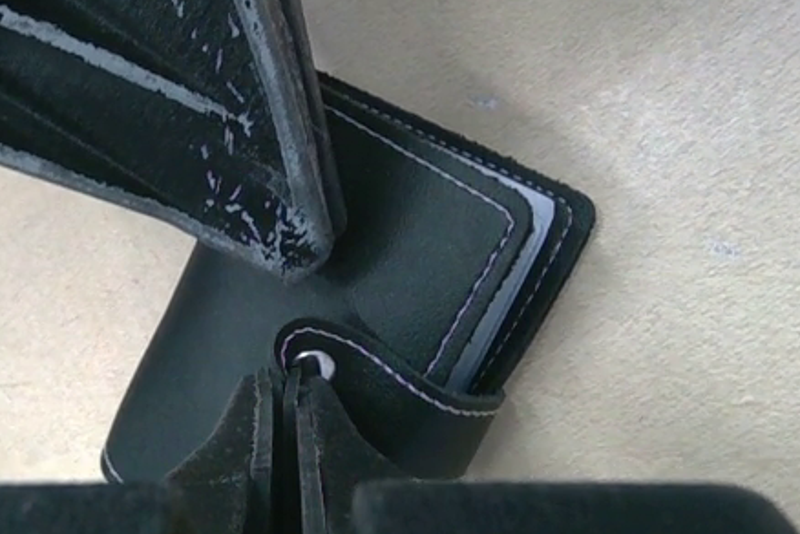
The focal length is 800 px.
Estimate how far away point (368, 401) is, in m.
0.15
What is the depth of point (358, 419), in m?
0.15
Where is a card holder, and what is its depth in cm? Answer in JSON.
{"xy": [422, 304], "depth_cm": 14.5}
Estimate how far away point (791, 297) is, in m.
0.14
